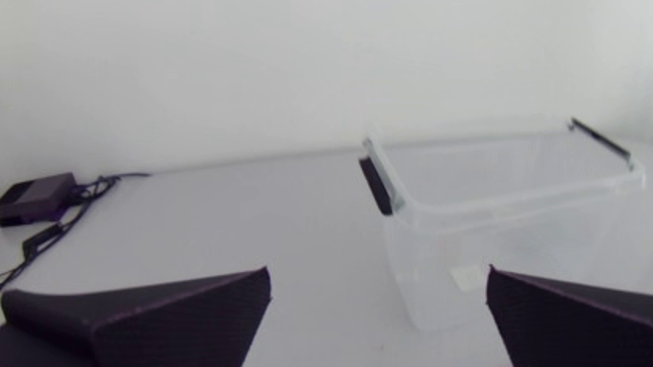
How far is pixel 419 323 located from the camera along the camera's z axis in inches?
13.81

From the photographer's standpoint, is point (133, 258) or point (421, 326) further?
point (133, 258)

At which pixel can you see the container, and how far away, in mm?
(505, 206), 253 mm

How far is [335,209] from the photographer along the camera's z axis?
57.2 centimetres

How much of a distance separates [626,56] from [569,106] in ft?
0.832

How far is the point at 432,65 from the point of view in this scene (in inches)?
26.79

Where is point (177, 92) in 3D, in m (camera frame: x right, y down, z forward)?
(-0.305, -0.181, 0.669)

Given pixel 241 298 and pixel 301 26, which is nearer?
pixel 241 298

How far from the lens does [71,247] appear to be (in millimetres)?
534

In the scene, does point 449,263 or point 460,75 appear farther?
point 460,75

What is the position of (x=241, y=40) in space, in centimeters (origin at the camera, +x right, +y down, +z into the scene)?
(-16.8, -26.9, 63.1)

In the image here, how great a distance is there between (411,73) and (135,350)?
0.715m

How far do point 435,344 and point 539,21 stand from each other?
27.76 inches

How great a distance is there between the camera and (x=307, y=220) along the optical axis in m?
0.555

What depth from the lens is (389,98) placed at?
2.341ft

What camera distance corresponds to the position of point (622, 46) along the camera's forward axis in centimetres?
65.7

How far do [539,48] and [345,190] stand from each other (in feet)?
1.800

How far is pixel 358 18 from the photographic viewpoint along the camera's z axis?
0.626 metres
